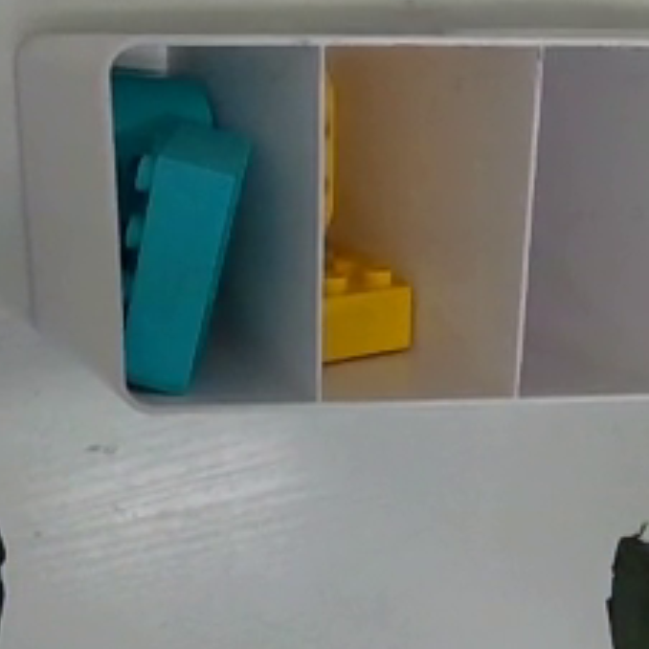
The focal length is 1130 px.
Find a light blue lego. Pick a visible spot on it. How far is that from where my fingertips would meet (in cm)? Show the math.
Where the fingertips would meet: at (298, 556), depth ≈ 14.9 cm
Light blue lego: at (188, 182), depth ≈ 27.4 cm
Forward = object depth − fingertip depth = 27.4 − 14.9 = 12.5 cm
Right of the fingertips ≈ -3.2 cm
Down from the fingertips ≈ -7.7 cm
Distance = √(forward² + right² + down²) = √(12.5² + (-3.2)² + (-7.7)²) = 15.0 cm
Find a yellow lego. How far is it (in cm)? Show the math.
Position in the image: (366, 302)
Edge pixels: (367, 262), (367, 354)
Size in the image = 354 − 262 = 92 px
Actual size ≈ 2.8 cm
Distance from the camera = focal length × actual size ÷ size in the image = 1130 × 2.8 ÷ 92 = 34.4 cm
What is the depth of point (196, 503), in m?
0.401
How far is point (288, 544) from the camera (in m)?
0.431
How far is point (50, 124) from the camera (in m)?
0.304
